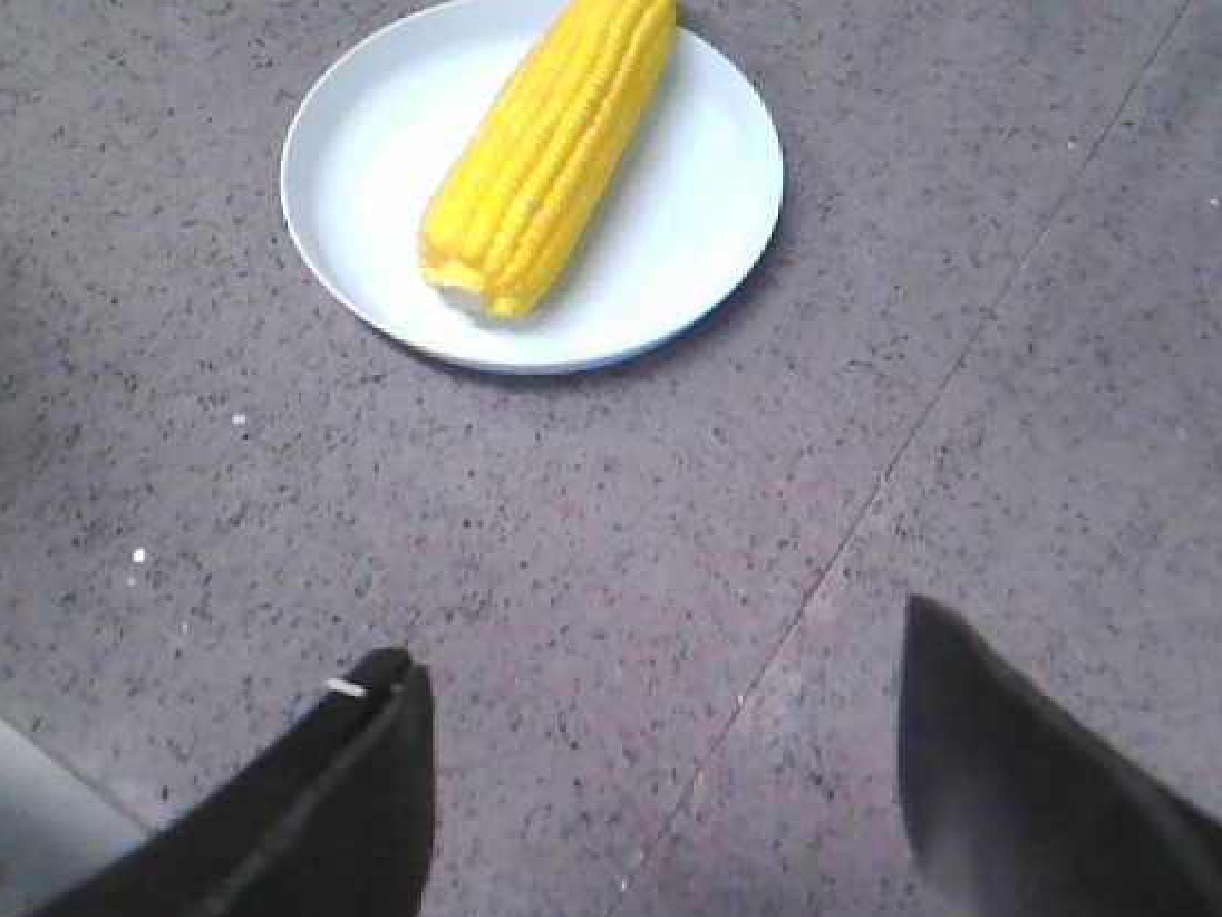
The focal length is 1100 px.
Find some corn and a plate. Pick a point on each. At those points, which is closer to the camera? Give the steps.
Corn: at (507, 217), depth ≈ 36.0 cm
Plate: at (685, 217), depth ≈ 42.2 cm
Depths: 36.0 < 42.2
Answer: corn
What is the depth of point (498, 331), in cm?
39.0
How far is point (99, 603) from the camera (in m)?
0.337
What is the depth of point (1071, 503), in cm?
37.2
